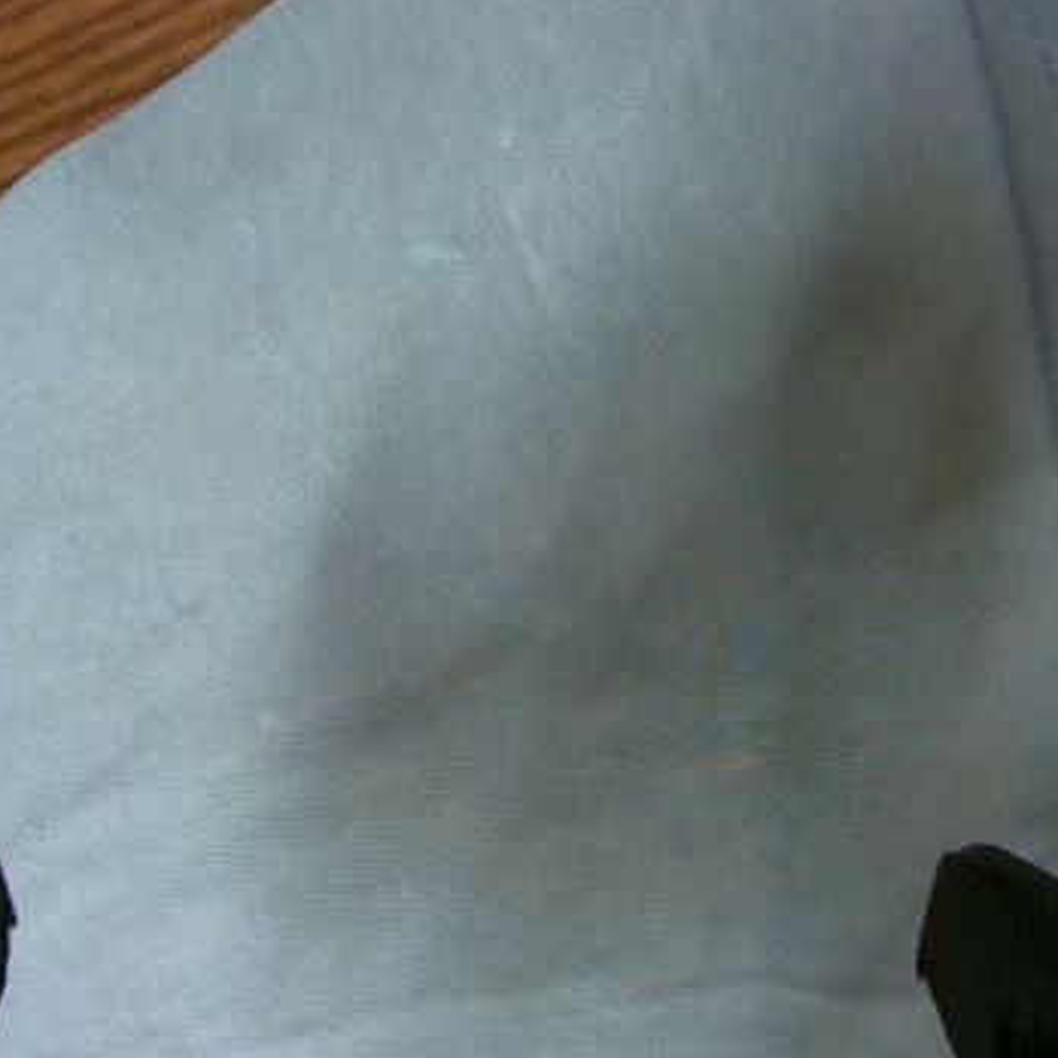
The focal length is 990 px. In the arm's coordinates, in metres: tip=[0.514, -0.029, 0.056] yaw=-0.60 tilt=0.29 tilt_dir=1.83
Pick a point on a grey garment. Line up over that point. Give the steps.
Grey garment: pixel (524, 518)
Where the gripper would land: (552, 673)
Gap right in the picture ≈ -0.004 m
Gap up in the picture ≈ 0.024 m
Picture right, in the arm's axes = (cos(yaw), sin(yaw)) = (cos(-0.60), sin(-0.60)) = (0.825, -0.565)
Picture up, in the arm's axes = (-sin(yaw), cos(yaw)) = (0.565, 0.825)
Move = gap right × picture right + gap up × picture up = -0.004 × (0.825, -0.565) + 0.024 × (0.565, 0.825) = (0.010, 0.022) m
Goal = tip + move = (0.514, -0.029) + (0.010, 0.022) = (0.524, -0.007) m
Distance to move = √(0.010² + 0.022²) = 0.024 m
Lined up before moving (within 0.02 m)? 0.024 ≥ 0.02, so no
